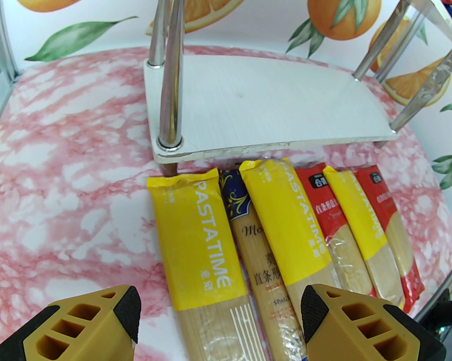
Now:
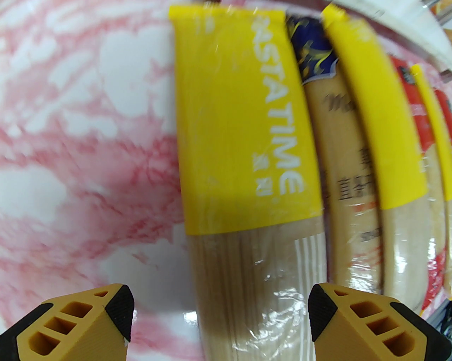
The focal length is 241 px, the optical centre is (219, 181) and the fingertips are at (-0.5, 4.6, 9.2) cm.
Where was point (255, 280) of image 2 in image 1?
[211, 329]
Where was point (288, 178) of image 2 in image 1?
[221, 279]
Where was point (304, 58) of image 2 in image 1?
[230, 204]
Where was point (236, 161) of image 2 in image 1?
[192, 275]
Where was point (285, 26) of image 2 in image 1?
[218, 181]
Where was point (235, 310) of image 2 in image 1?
[203, 345]
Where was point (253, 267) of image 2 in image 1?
[208, 323]
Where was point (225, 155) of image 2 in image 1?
[187, 273]
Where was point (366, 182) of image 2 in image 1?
[272, 272]
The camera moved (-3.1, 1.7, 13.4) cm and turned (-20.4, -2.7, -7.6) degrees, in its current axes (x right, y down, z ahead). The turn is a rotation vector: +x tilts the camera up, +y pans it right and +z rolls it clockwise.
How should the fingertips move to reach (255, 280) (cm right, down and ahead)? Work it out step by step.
In image 1: (211, 329)
Lens distortion: too large to triangulate
Depth by eye ≈ 11.6 cm
Right of the camera ≈ 1.9 cm
Down from the camera ≈ 5.1 cm
From the fingertips = (right, down, depth) − fingertips = (1.9, 5.1, 11.6) − (-0.5, 4.6, 9.2) = (2.4, 0.5, 2.4) cm
If I closed now, would that point be between the fingertips? no
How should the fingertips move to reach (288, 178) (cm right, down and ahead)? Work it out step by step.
In image 1: (221, 279)
Lens distortion: small
With the camera's turn undone = (221, 279) rotated by (20.4, 2.7, 7.6) degrees = (225, 189)
Disparity in x = 225 − 288 = -63 px
Pixels from centre = 225 − 219 = 6 px
Depth = (focal length × move right − pixels from centre × move ahead) / disparity = (241 × (-3.1) − 6 × 13.4) / (-63) = (-747.1 − 80.4) / (-63) = -827.5 / (-63) = 13.1 cm
Right of the camera ≈ 3.9 cm
Down from the camera ≈ -0.2 cm
From the fingertips = (right, down, depth) − fingertips = (3.9, -0.2, 13.1) − (-0.5, 4.6, 9.2) = (4.4, -4.8, 3.9) cm
If I closed now, would that point be between the fingertips? no
